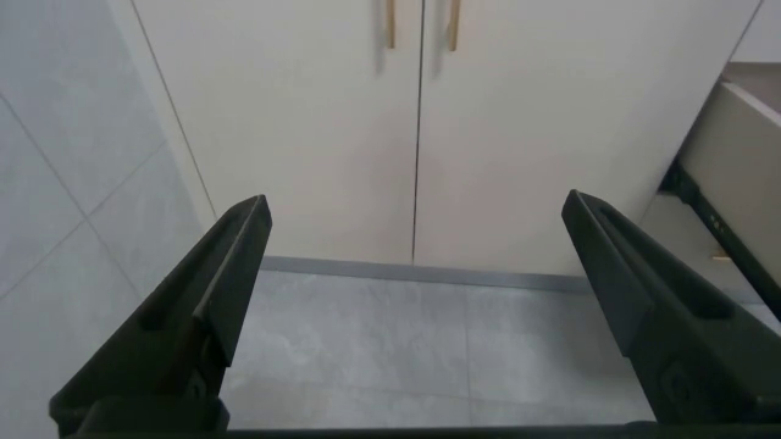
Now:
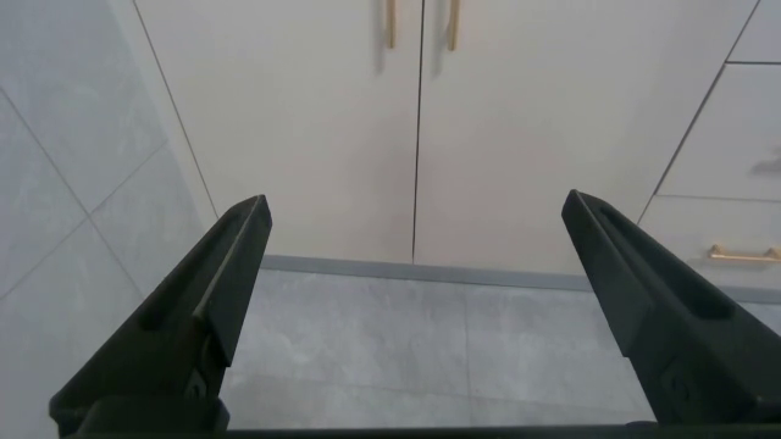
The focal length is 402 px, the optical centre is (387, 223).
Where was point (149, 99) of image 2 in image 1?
[148, 99]
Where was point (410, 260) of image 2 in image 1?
[410, 261]
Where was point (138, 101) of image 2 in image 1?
[136, 102]
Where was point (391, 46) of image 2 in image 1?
[391, 47]
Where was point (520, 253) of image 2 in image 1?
[521, 253]
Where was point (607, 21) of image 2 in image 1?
[608, 20]
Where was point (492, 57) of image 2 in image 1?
[492, 57]
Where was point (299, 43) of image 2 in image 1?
[298, 43]
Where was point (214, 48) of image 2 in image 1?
[212, 48]
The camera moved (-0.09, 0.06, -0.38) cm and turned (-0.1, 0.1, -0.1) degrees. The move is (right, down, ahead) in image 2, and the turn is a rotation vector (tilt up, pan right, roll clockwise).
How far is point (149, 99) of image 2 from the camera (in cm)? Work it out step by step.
In image 1: (148, 99)
Lens distortion: small
Without the rotation = (148, 99) rotated by (0.1, -0.1, 0.1) degrees = (147, 98)
Disparity in x = 147 - 149 = -2 px, too small to triangulate
Estimated depth ≈ 65.4 cm
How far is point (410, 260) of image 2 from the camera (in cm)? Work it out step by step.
In image 1: (410, 261)
Lens distortion: small
Without the rotation = (410, 261) rotated by (0.1, -0.1, 0.1) degrees = (409, 260)
Disparity in x = 409 - 410 = -1 px, too small to triangulate
Estimated depth ≈ 86.7 cm
